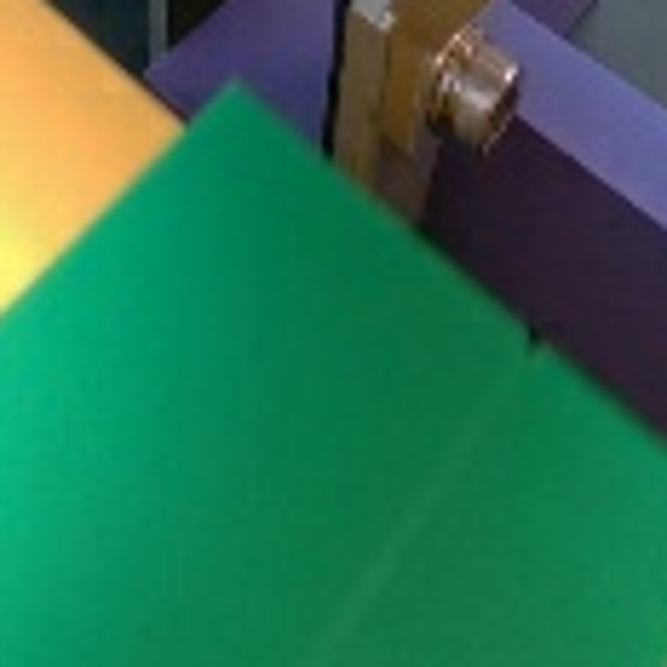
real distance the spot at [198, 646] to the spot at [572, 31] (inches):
6.7
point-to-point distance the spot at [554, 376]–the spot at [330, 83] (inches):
3.4
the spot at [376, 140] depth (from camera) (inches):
4.8
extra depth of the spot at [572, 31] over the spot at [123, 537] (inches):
5.9
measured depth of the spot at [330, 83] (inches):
5.1
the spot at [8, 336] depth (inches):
1.9
